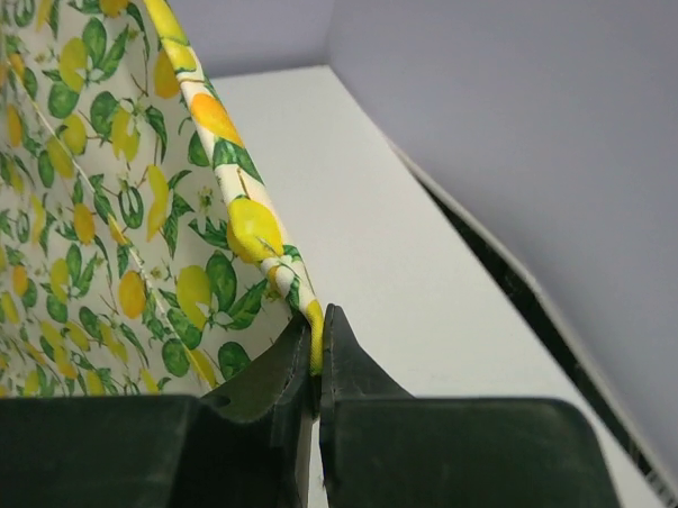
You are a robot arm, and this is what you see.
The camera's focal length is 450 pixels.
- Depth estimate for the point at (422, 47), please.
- It's roughly 707 mm from the lens.
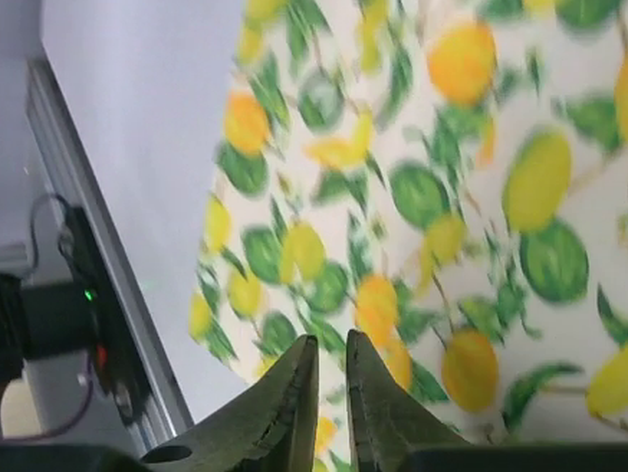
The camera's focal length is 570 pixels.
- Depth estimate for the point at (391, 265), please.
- It's roughly 192 mm from the lens.
